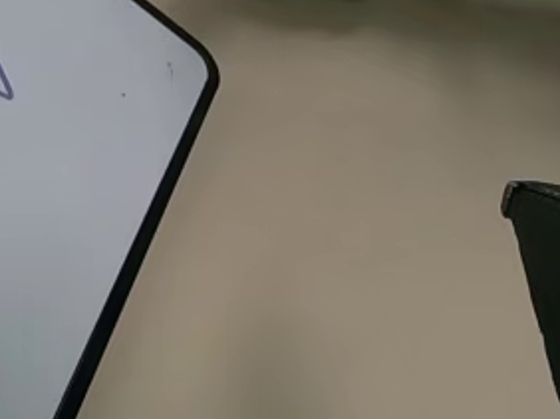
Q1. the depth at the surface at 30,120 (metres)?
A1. 0.216 metres.

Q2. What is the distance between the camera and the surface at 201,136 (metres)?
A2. 0.280 metres.

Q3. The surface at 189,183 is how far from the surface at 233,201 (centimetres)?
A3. 1.7 centimetres.

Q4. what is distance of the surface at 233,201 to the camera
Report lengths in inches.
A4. 10.0 inches.

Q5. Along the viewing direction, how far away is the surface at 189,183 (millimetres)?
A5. 261 millimetres.

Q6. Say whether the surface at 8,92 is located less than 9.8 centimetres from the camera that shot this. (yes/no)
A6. No.

